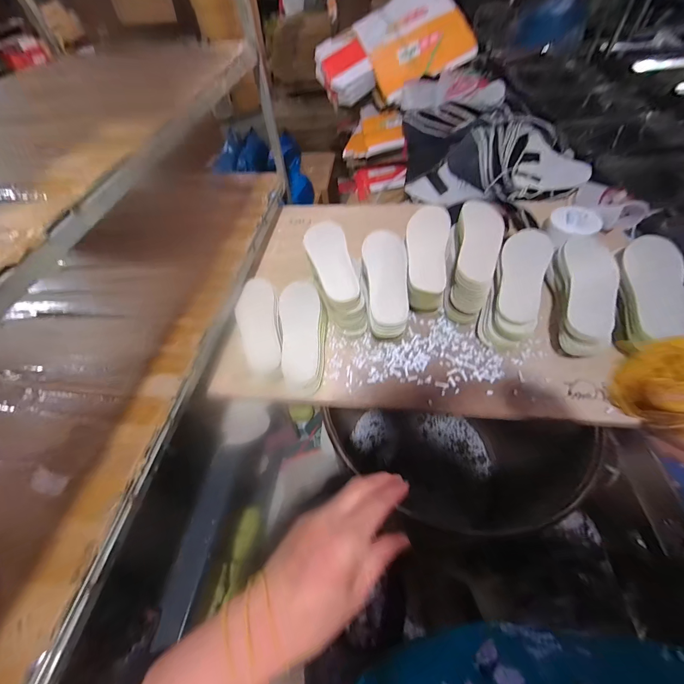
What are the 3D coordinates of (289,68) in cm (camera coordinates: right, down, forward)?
(-35.8, -185.9, 211.2)

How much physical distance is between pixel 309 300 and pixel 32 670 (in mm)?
598

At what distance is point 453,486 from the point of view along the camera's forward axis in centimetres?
102.8

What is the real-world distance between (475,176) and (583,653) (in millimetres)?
937

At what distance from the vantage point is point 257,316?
2.117 feet

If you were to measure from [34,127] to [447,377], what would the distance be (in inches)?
35.60

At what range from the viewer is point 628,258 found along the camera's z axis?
69.0 centimetres

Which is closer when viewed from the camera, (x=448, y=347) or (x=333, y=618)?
(x=333, y=618)

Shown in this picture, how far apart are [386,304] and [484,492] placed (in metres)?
0.795

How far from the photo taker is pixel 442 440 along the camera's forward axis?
1.103 m

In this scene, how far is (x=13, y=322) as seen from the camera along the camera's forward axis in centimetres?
61.4

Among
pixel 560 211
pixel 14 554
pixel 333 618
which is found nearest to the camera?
pixel 333 618

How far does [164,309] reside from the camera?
77.5 centimetres

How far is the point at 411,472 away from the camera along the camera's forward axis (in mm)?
1078

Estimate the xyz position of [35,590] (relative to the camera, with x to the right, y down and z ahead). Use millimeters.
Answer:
(-350, 283, 354)

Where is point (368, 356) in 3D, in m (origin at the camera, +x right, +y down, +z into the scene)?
(0.052, 0.028, 0.608)

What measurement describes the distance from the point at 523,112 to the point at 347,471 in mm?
1483

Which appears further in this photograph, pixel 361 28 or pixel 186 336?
pixel 361 28

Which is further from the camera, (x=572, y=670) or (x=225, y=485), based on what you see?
(x=225, y=485)

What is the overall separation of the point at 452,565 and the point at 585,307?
803 millimetres

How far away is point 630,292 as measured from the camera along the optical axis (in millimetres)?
550

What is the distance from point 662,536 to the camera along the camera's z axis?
2.633 ft

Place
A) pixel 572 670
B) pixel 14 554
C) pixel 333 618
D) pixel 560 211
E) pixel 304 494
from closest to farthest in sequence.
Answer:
pixel 333 618 → pixel 572 670 → pixel 14 554 → pixel 560 211 → pixel 304 494
